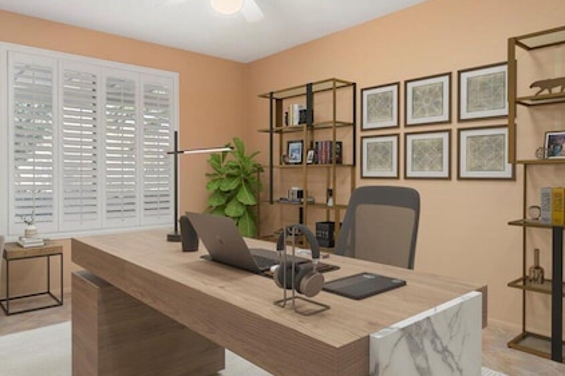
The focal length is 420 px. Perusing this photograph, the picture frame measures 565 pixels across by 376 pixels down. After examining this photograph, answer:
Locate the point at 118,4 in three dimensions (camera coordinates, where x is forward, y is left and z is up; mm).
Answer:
(3880, 1544, 1718)

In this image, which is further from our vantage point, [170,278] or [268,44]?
[268,44]

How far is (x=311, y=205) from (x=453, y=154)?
159 cm

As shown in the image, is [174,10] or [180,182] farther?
[180,182]

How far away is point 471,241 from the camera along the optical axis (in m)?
3.74

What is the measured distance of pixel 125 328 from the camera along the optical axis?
2155 millimetres

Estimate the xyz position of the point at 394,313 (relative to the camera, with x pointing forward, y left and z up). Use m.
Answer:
(1.18, -0.30, -0.34)

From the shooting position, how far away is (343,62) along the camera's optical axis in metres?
4.69

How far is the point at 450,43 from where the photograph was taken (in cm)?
382

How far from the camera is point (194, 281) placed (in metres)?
1.44

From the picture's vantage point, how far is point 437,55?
3910mm

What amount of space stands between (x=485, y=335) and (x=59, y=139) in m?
4.34

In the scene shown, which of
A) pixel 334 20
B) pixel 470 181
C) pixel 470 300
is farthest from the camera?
pixel 334 20

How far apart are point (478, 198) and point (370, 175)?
1092mm

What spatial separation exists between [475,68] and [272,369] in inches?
133

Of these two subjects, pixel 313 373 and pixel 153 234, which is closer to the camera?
pixel 313 373

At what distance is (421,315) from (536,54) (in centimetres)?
298

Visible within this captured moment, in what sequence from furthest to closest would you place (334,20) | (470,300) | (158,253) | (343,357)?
(334,20)
(158,253)
(470,300)
(343,357)

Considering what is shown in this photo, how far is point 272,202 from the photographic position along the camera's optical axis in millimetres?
5276

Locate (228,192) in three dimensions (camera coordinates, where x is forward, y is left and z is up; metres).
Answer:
(5.37, 0.70, -0.05)

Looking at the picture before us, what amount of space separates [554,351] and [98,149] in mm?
4430

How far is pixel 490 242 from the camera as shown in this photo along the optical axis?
3619mm

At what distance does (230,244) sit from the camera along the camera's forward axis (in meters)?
1.59
